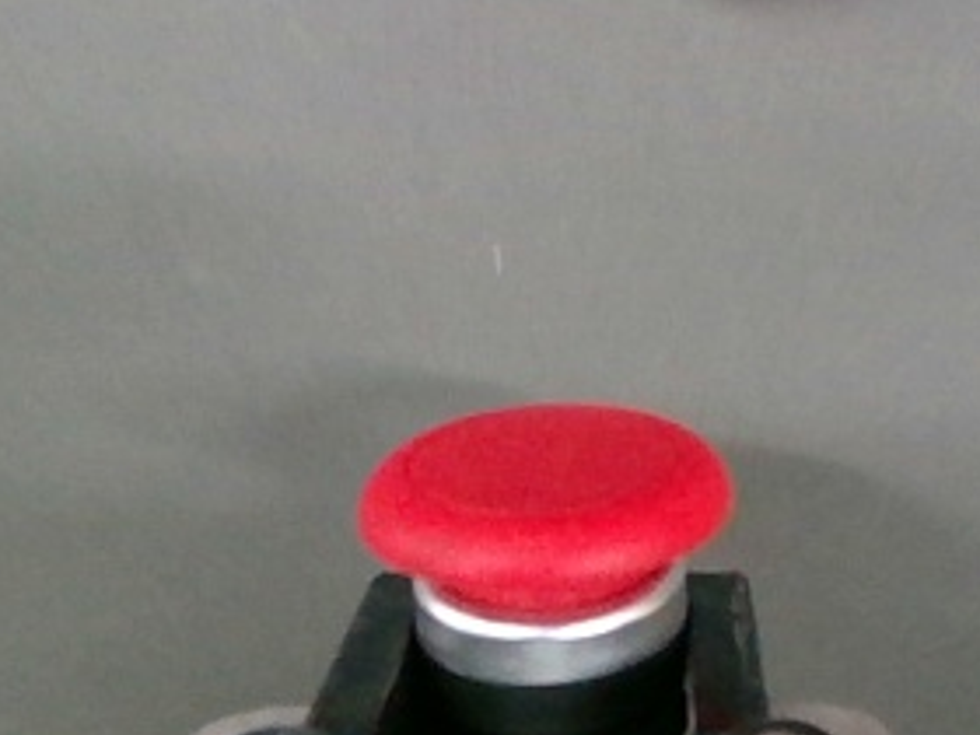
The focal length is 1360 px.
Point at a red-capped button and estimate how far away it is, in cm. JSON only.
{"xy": [540, 516], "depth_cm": 13.2}
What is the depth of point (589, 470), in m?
0.141
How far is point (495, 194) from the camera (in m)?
0.196
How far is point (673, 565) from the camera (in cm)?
14.0
